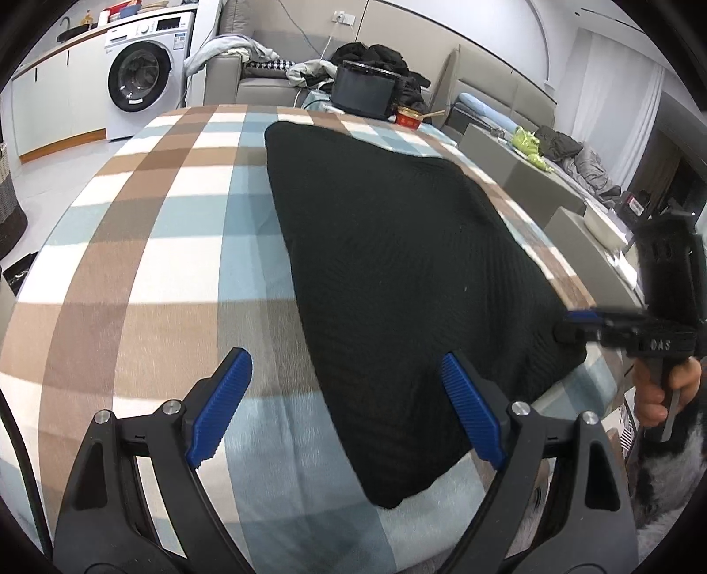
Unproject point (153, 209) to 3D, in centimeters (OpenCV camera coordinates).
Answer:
(-15.8, -5.8, 17.7)

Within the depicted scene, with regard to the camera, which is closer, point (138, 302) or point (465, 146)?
point (138, 302)

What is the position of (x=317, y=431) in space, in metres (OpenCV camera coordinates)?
(-0.014, 0.070, 0.112)

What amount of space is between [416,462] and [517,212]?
18.30 inches

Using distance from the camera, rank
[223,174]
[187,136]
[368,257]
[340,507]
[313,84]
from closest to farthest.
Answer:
[340,507] → [368,257] → [223,174] → [187,136] → [313,84]

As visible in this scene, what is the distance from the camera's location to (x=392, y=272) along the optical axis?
172 millimetres

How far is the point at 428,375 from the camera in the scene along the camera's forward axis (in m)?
0.131

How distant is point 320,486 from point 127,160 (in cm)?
35.8

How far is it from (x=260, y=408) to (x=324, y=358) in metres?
0.039

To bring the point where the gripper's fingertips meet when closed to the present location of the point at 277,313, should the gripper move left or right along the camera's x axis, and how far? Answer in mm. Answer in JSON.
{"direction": "left", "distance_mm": 39}

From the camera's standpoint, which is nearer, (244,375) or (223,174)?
(244,375)

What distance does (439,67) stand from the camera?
6.535 feet

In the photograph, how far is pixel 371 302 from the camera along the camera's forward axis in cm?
15.3

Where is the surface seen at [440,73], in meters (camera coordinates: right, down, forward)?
(0.936, -2.077, 2.048)

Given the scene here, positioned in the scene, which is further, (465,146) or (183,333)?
(465,146)

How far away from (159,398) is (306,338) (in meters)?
0.081

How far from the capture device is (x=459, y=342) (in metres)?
0.151

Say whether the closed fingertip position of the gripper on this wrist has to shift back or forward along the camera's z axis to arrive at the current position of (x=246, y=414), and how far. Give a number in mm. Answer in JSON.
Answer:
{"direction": "back", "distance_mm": 23}

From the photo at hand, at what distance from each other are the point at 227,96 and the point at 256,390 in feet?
5.144

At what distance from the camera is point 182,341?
0.397 ft

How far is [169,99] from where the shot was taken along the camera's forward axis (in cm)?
113.1

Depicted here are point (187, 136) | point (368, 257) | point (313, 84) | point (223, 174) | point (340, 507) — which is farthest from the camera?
point (313, 84)

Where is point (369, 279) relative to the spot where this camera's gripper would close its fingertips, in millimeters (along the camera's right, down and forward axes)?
(13, -35, 33)

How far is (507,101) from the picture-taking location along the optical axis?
2.315 m

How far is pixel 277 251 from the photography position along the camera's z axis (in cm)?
18.3

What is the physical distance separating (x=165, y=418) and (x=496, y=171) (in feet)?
3.131

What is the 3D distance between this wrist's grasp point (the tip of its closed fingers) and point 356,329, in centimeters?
1.4
